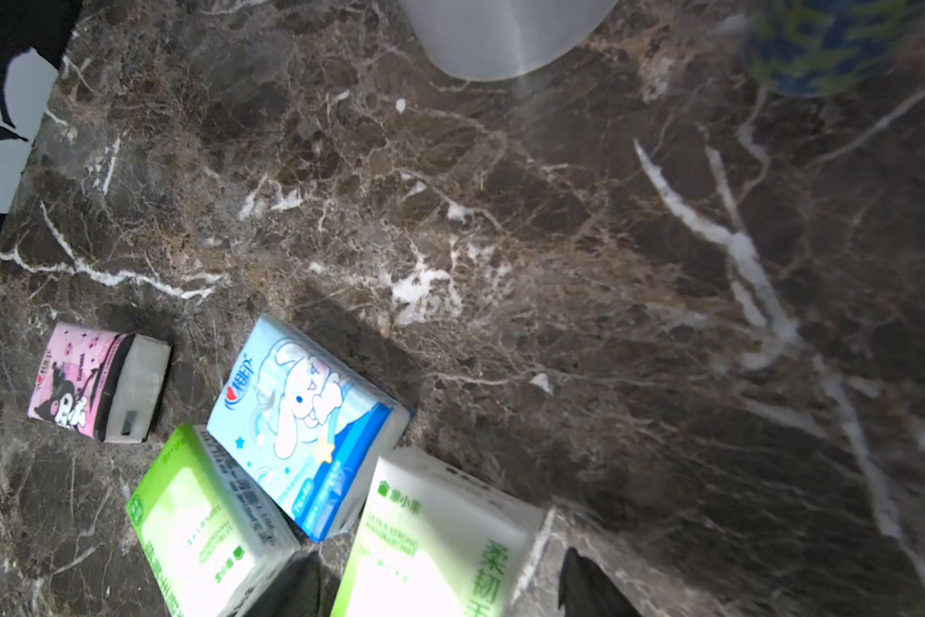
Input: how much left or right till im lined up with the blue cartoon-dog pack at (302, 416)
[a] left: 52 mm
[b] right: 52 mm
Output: a
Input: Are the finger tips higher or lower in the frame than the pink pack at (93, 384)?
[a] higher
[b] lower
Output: b
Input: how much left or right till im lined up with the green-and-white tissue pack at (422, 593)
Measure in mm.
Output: Left: 5 mm
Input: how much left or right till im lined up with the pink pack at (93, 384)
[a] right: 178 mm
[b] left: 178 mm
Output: b
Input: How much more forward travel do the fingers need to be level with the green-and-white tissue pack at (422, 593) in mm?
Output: 13 mm
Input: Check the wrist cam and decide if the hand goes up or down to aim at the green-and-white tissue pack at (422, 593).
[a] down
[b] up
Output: a
